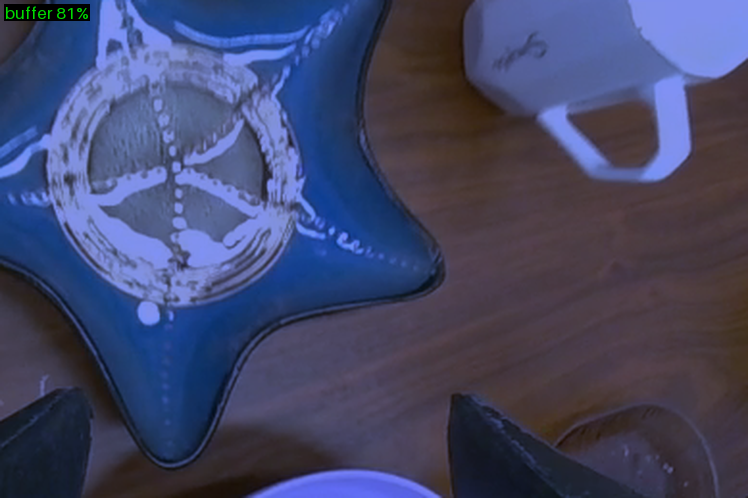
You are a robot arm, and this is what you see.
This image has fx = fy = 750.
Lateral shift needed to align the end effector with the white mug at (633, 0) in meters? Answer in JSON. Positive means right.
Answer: {"right_m": 0.13}
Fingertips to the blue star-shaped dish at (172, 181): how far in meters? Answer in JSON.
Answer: {"estimate_m": 0.17}
